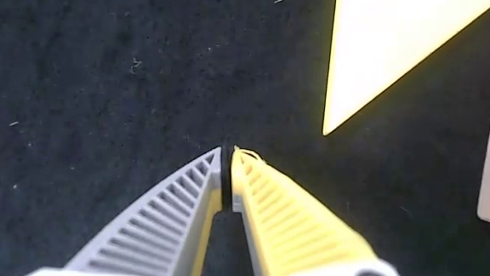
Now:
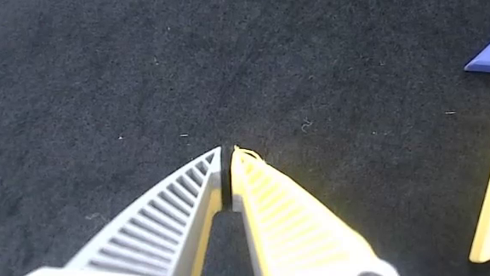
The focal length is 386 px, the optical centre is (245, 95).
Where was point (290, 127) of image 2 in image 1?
[126, 75]
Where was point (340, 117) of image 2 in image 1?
[173, 45]
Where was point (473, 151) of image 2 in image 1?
[311, 30]
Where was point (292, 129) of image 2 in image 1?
[128, 77]
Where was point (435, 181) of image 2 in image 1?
[283, 74]
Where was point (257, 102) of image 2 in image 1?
[83, 62]
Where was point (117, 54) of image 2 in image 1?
out of view
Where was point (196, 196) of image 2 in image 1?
on the gripper
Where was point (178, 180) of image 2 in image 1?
on the gripper
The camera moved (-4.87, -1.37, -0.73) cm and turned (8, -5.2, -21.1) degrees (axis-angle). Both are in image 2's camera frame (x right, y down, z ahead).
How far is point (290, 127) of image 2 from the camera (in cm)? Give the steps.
In image 1: (126, 75)
Lens distortion: small
With the camera's turn undone = (126, 75) rotated by (-8, 5.2, 21.1) degrees = (168, 93)
Disparity in x = 168 - 290 = -122 px
Pixels from centre = 168 - 245 = -77 px
Depth = (focal length × move right - pixels from centre × move ahead) / disparity = (386 × (-4.87) - (-77) × (-0.73)) / (-122) = (-1879.82 - 56.21) / (-122) = -1936.03 / (-122) = 15.9 cm
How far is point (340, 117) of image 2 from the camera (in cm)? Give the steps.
In image 1: (173, 45)
Lens distortion: small
With the camera's turn undone = (173, 45) rotated by (-8, 5.2, 21.1) degrees = (221, 83)
Disparity in x = 221 - 340 = -119 px
Pixels from centre = 221 - 245 = -24 px
Depth = (focal length × move right - pixels from centre × move ahead) / disparity = (386 × (-4.87) - (-24) × (-0.73)) / (-119) = (-1879.82 - 17.52) / (-119) = -1897.34 / (-119) = 15.9 cm
